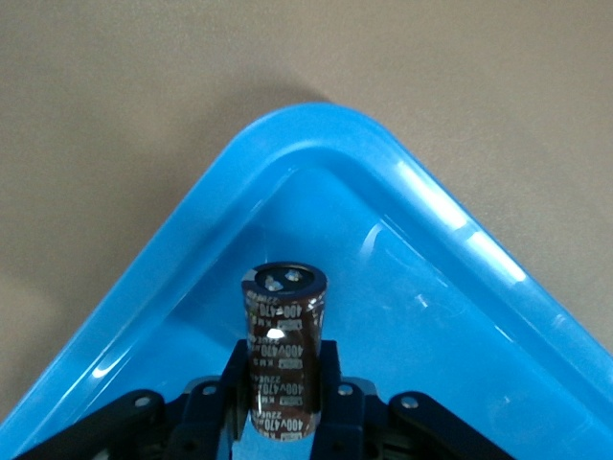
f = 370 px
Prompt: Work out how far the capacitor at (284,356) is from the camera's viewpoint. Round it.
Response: The capacitor at (284,356) sits 0.12 m from the camera.

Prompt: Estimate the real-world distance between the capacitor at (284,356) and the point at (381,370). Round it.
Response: From the capacitor at (284,356) to the point at (381,370) it is 0.08 m.

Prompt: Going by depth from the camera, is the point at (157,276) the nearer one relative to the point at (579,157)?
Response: yep

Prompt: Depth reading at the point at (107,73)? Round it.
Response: Along the camera's viewing axis, the point at (107,73) is 0.14 m out.

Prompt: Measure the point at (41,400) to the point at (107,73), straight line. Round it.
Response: A string stretched from the point at (41,400) to the point at (107,73) would measure 0.13 m.

